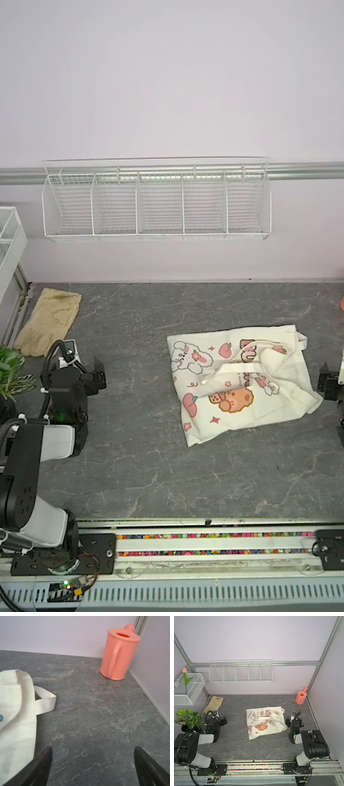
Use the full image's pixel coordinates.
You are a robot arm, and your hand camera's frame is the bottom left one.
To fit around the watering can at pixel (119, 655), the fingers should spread 8.9 cm.
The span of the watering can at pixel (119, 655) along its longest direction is 20.2 cm.
